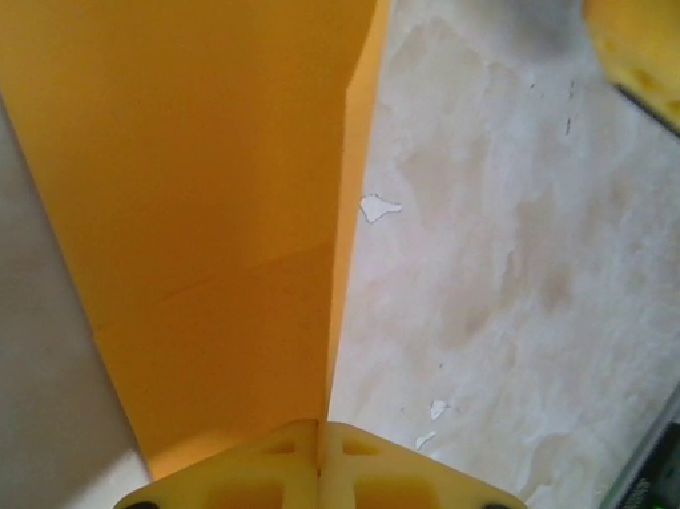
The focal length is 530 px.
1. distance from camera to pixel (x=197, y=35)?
The depth of pixel (x=197, y=35) is 9.3 cm.
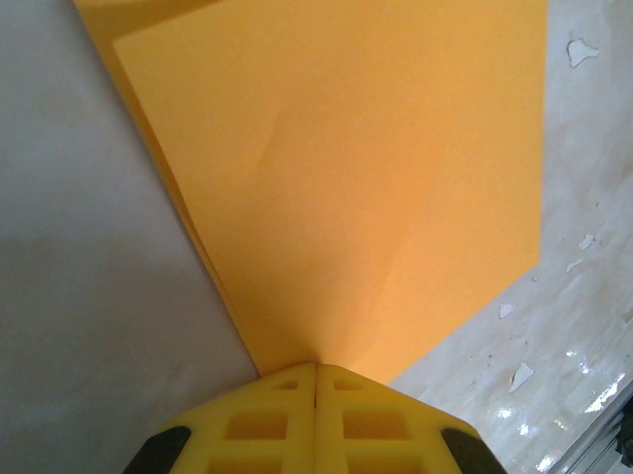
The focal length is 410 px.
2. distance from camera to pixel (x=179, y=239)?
The depth of pixel (x=179, y=239) is 6.6 cm.
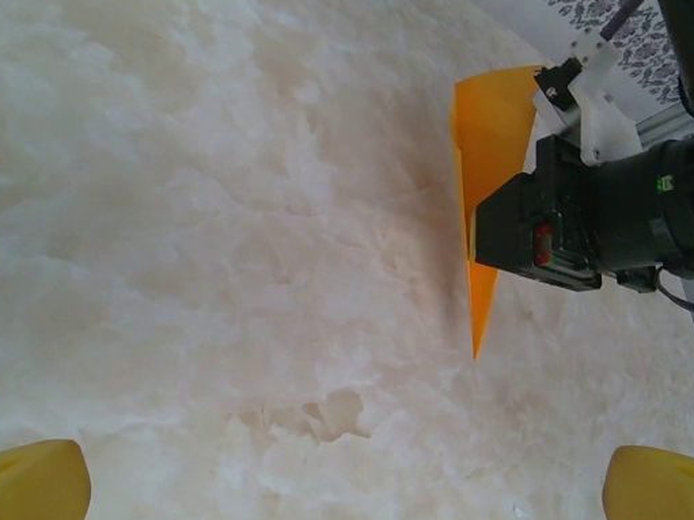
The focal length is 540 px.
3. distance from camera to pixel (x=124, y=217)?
The depth of pixel (x=124, y=217) is 24.4 cm.
